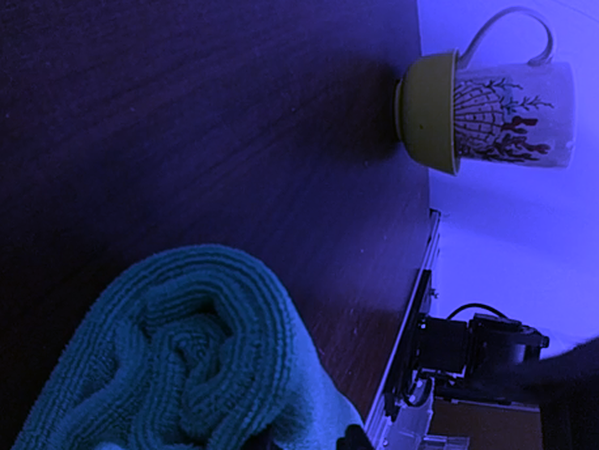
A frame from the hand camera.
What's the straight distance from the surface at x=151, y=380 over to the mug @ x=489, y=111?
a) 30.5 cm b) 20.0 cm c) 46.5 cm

a) 30.5 cm

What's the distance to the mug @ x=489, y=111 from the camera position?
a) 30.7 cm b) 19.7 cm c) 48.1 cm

a) 30.7 cm

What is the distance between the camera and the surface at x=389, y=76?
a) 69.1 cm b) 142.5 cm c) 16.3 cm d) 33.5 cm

d) 33.5 cm

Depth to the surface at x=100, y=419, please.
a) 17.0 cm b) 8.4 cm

b) 8.4 cm

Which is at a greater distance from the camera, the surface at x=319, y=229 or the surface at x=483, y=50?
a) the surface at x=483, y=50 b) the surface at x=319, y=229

a) the surface at x=483, y=50

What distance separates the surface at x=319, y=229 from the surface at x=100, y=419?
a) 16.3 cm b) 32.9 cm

a) 16.3 cm

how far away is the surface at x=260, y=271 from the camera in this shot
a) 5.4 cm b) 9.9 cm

b) 9.9 cm

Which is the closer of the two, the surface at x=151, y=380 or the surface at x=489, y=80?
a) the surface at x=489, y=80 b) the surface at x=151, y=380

b) the surface at x=151, y=380

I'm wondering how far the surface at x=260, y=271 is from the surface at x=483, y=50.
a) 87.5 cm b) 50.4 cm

b) 50.4 cm

